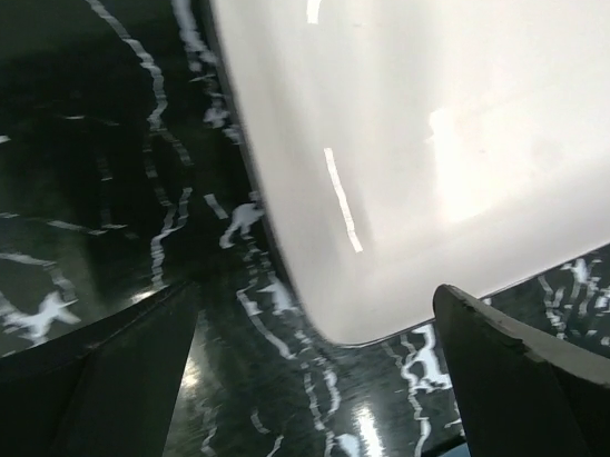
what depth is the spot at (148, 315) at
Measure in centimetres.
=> Somewhere near 10.9 centimetres.
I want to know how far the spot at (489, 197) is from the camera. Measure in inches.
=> Around 7.8 inches.
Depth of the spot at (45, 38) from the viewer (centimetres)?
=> Roughly 14.0 centimetres.
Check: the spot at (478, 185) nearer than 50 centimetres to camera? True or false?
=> True.
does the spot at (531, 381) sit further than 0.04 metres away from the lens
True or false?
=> True.
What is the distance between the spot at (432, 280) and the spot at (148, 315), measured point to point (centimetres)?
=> 12.4 centimetres or so.
